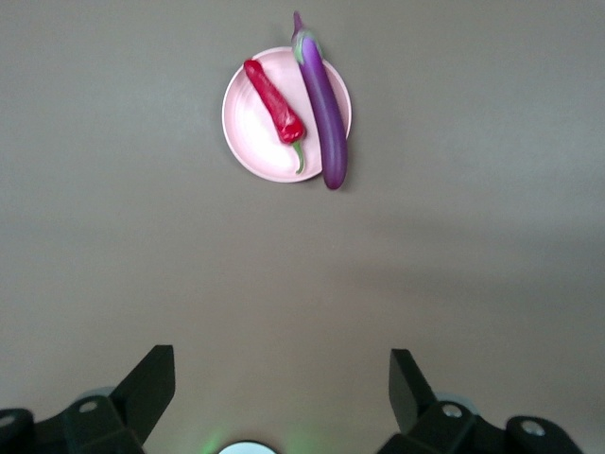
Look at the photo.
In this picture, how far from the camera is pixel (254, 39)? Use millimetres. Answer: 566 millimetres
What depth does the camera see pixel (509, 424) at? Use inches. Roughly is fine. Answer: 4 inches
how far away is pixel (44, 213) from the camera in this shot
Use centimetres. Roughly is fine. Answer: 63 centimetres
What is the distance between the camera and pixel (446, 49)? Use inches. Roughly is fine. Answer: 22 inches
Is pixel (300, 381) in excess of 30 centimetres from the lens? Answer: yep
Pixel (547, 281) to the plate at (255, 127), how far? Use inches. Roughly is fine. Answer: 22 inches
